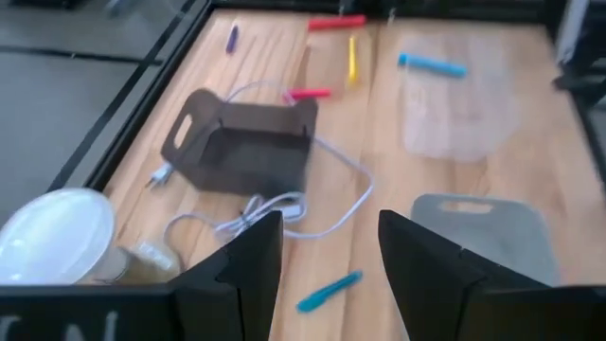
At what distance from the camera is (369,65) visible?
1.933ft

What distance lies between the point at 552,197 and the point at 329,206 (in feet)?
1.026

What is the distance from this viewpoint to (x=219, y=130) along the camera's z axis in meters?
0.521

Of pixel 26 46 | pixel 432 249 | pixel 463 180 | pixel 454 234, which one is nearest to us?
pixel 432 249

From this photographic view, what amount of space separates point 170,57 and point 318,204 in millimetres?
437

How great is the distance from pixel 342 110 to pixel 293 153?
0.123 metres

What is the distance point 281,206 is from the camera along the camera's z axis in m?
0.410

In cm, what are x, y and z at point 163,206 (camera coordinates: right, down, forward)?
(-21.0, 4.8, 45.0)

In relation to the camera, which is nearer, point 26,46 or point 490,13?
point 490,13

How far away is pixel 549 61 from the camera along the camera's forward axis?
574 mm

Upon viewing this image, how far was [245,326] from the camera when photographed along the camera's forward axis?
0.062 meters

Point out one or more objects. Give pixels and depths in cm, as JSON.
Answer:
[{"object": "blue marker", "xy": [329, 291], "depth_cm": 36.8}]

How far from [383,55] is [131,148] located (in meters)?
0.496

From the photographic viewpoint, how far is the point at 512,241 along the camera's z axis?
366 mm

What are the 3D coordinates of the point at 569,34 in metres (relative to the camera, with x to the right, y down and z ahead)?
(0.488, -0.256, 0.561)

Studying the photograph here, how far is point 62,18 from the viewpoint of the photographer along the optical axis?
2342mm

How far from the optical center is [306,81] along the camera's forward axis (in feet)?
1.882

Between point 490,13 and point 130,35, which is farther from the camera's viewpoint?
point 130,35
